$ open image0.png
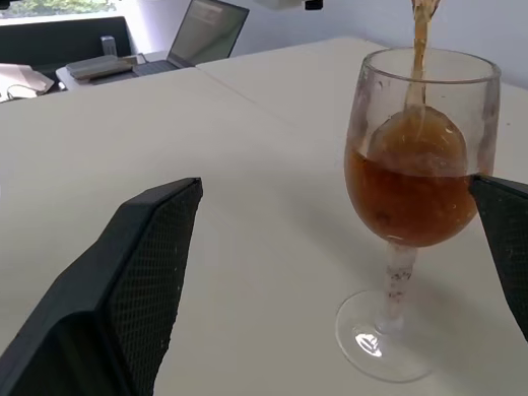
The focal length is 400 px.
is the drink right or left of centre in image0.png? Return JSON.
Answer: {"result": "right"}
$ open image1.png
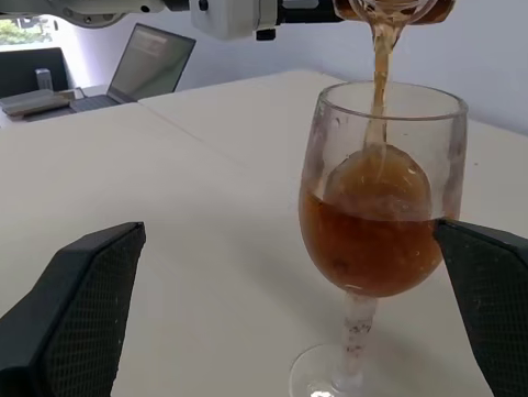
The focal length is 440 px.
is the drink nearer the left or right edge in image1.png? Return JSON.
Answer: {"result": "right"}
